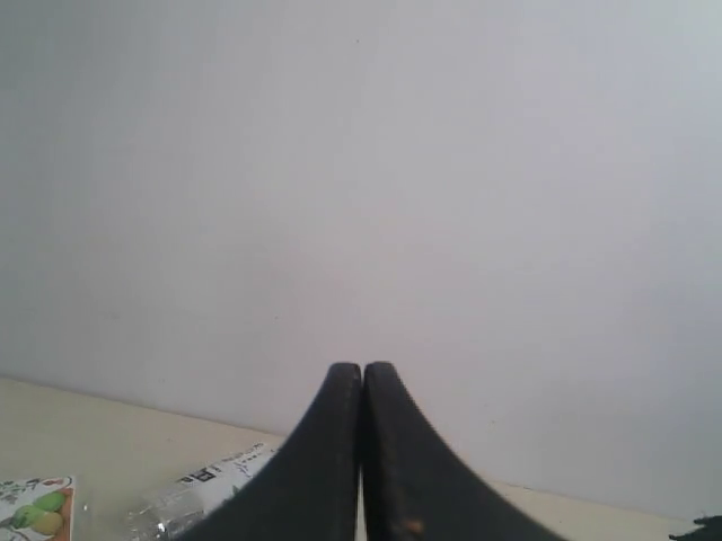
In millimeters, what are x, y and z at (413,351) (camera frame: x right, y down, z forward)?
(71, 135, 732)

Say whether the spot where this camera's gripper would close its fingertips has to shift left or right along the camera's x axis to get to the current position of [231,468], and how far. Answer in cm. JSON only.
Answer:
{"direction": "left", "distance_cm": 13.4}

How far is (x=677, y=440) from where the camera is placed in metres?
0.685

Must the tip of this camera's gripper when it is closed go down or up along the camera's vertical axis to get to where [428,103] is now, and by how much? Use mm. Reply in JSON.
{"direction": "up", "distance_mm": 208}

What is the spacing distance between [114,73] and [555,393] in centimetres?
71.0

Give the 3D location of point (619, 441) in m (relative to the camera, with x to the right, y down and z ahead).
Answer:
(0.324, 0.240, 0.699)

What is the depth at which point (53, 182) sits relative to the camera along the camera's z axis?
798 millimetres

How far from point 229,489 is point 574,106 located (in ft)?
1.834

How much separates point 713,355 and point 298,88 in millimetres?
593

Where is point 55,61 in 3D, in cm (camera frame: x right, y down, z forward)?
(-41.1, -25.4, 76.1)

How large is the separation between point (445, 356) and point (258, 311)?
0.260 m

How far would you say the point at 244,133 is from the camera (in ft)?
2.384

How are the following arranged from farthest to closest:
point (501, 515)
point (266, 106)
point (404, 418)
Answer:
1. point (266, 106)
2. point (404, 418)
3. point (501, 515)

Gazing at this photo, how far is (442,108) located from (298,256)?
264 mm

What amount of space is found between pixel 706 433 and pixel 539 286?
0.266m

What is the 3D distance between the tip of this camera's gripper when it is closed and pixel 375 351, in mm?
632

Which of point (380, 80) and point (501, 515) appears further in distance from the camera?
point (380, 80)

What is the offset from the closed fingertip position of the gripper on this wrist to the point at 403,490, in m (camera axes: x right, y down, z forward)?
(0.006, -0.001, -0.049)

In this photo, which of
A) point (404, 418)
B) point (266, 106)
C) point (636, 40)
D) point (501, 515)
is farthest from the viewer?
point (266, 106)

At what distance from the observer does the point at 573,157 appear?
2.133ft

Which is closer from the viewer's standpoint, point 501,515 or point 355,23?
point 501,515

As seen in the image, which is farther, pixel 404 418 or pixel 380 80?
pixel 380 80

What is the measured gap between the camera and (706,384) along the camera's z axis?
0.667m

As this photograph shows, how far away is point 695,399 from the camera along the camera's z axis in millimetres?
673

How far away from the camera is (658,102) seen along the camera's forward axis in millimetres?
623

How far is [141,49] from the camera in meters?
0.734

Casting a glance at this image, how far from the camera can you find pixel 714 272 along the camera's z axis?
64.2 cm
